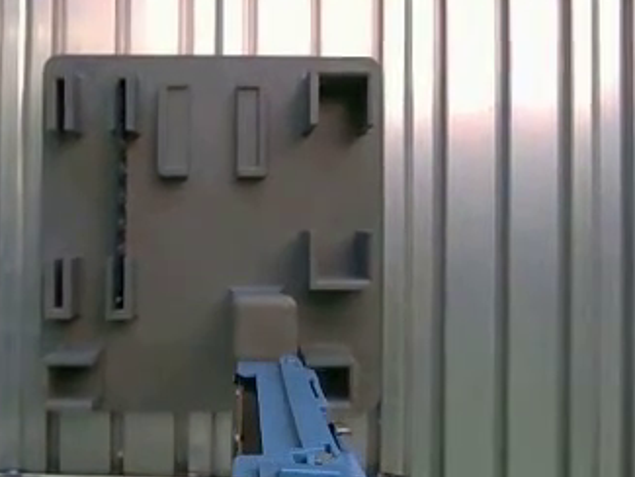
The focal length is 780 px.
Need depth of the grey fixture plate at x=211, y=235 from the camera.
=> ~46.5 centimetres
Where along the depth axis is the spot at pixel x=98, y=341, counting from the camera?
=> ~45.9 centimetres
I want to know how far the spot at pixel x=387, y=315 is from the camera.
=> ~48.8 centimetres
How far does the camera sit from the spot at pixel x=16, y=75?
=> ~46.0 centimetres
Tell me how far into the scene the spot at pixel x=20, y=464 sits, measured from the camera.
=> ~46.4 centimetres
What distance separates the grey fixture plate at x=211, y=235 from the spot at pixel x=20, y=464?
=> ~18.4 centimetres
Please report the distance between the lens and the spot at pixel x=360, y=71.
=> ~45.2 centimetres
